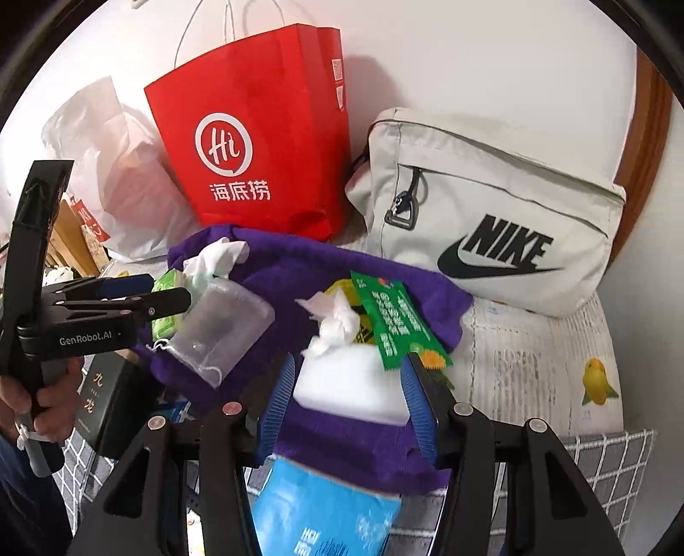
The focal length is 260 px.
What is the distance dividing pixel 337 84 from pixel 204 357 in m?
0.334

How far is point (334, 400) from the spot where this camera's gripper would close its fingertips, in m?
0.054

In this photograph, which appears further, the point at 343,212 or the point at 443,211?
the point at 343,212

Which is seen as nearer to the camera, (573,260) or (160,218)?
(573,260)

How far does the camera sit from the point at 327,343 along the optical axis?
0.597 feet

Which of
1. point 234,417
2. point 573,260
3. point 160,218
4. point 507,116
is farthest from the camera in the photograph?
point 160,218

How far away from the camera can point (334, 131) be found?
0.854ft

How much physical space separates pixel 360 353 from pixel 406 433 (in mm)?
69

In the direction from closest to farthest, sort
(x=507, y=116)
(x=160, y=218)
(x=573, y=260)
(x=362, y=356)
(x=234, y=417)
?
(x=234, y=417)
(x=362, y=356)
(x=573, y=260)
(x=507, y=116)
(x=160, y=218)

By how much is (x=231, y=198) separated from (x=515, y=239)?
1.098 feet

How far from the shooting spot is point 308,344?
0.253 metres

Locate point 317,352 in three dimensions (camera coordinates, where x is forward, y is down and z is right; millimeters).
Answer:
(182, 43, -21)

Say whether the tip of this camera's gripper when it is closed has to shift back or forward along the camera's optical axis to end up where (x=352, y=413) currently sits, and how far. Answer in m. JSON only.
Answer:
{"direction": "forward", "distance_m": 0.041}

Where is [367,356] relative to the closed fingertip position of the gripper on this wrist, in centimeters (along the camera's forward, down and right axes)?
(4.8, 0.9, 1.2)

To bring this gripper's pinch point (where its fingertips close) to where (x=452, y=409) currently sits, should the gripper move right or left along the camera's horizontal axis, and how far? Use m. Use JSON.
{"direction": "right", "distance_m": 0.032}

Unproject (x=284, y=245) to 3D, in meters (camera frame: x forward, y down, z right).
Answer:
(0.311, -0.056, -0.077)

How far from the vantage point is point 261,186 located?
0.279 meters

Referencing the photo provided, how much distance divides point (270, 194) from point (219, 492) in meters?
0.298

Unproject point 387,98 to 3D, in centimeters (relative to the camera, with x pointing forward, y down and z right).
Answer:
(28.1, -25.9, 5.3)

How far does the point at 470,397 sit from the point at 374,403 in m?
0.112

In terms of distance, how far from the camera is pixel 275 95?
19.0cm

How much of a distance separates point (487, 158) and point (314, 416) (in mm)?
284

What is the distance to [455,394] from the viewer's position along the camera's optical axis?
0.704 feet

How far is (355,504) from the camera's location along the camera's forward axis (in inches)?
4.74

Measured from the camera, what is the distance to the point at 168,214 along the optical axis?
33.2 centimetres

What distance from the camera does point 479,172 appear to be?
0.207m

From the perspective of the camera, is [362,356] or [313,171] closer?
[362,356]
